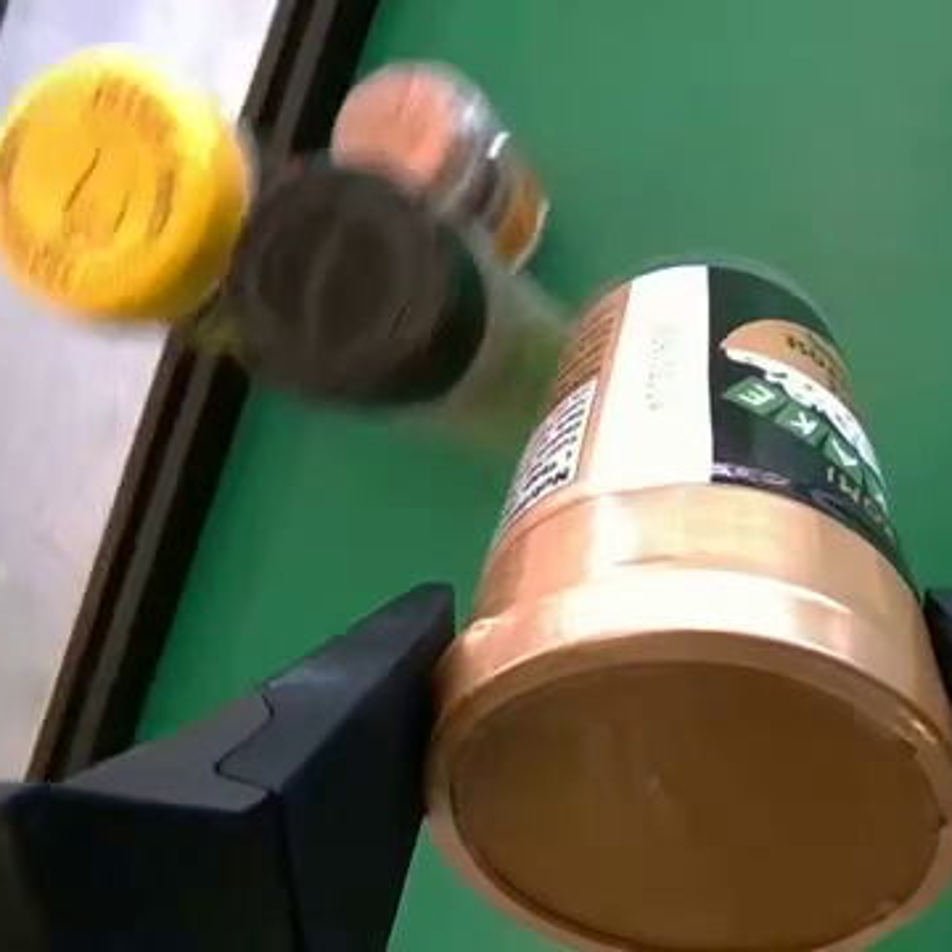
(1) which direction should the robot hand go, and how much, to face the tan-lidded spice jar at (x=678, y=530) straight on
(in cm) Round it.
Solution: left: 0 cm / up: 2 cm
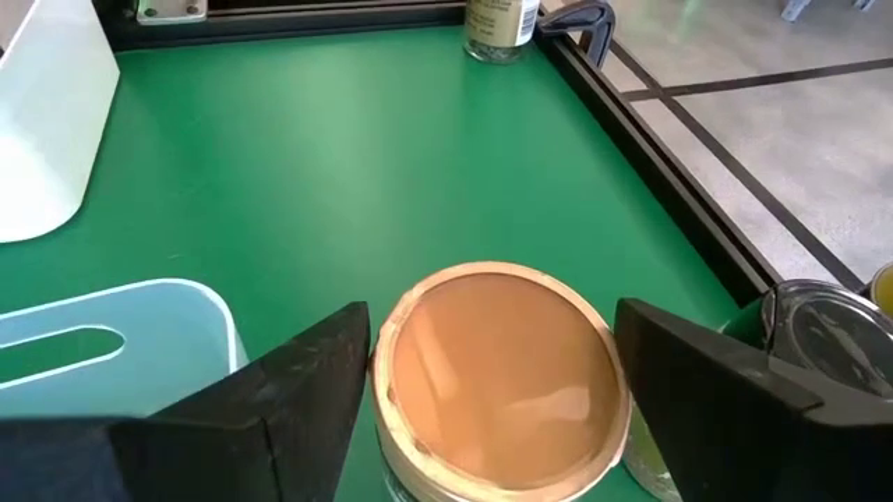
(2) which direction should the robot hand go, and how much, to face the tan lid at (x=503, y=368) straight on
(in cm) Round it.
Solution: right: 0 cm / down: 1 cm
